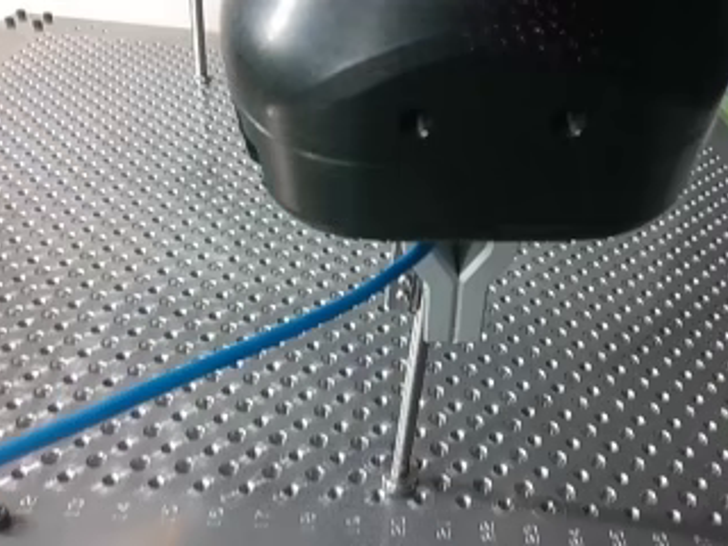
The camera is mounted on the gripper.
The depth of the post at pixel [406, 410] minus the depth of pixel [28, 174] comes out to -24 cm.
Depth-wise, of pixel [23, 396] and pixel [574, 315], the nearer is pixel [23, 396].
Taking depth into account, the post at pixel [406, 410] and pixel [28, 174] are 38 cm apart.
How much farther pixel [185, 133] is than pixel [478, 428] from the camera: 26 cm.
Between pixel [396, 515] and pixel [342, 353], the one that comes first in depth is pixel [396, 515].
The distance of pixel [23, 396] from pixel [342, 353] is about 16 cm.
